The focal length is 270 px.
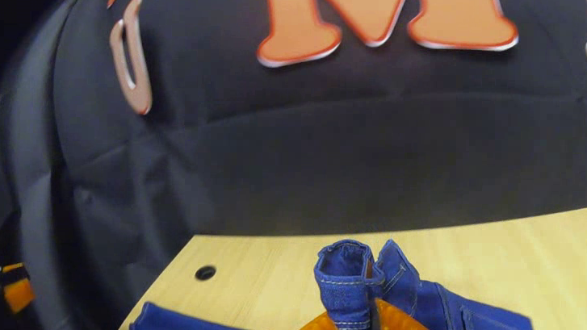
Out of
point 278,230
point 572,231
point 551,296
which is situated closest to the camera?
point 551,296

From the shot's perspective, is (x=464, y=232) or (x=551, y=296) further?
(x=464, y=232)

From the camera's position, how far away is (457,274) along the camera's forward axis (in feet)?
0.672

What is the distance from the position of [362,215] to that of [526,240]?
235 mm

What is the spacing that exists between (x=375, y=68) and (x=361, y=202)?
0.202 metres

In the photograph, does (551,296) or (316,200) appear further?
(316,200)

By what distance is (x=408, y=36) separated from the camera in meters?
0.241

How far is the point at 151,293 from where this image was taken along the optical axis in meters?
0.306

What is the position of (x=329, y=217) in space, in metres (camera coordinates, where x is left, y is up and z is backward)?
(-0.051, -0.088, -0.371)

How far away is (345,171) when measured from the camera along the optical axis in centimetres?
33.6

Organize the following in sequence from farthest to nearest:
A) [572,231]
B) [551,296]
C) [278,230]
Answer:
[278,230]
[572,231]
[551,296]

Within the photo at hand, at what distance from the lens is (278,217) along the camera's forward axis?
15.68 inches

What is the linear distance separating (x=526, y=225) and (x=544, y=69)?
0.249 m

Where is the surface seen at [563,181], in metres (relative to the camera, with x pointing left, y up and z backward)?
(-0.403, -0.015, -0.230)

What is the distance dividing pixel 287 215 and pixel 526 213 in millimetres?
383

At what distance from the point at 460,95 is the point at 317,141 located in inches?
7.51

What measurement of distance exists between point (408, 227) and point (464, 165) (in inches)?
5.11

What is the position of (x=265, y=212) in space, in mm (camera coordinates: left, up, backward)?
(46, -84, -403)

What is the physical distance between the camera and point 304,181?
360mm

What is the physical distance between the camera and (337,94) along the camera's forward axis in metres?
0.298

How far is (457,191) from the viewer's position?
11.63 inches

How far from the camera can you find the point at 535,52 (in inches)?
7.30

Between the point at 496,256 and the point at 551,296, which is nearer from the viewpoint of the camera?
the point at 551,296
